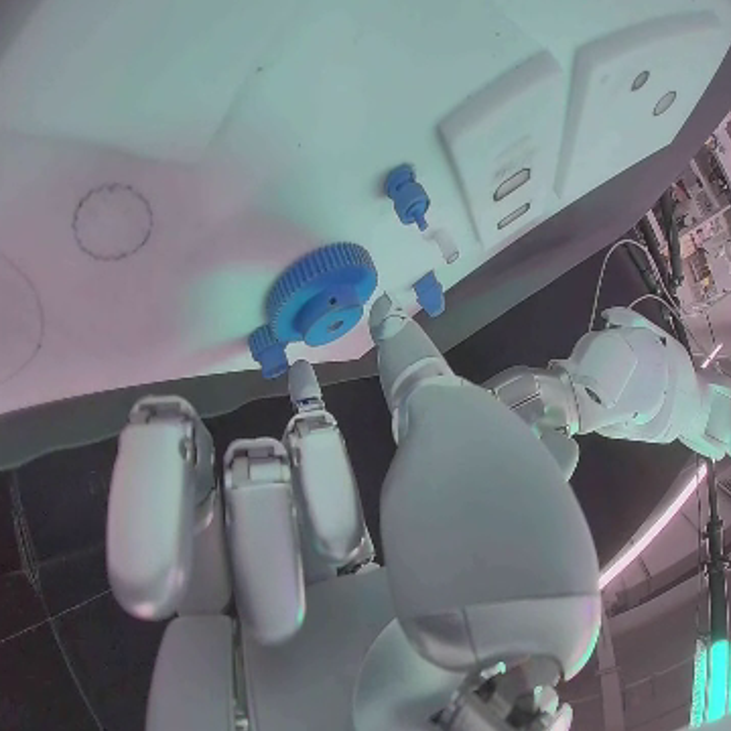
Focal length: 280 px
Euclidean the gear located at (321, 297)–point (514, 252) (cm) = 23.3
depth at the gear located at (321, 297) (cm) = 13.2
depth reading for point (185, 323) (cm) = 11.5
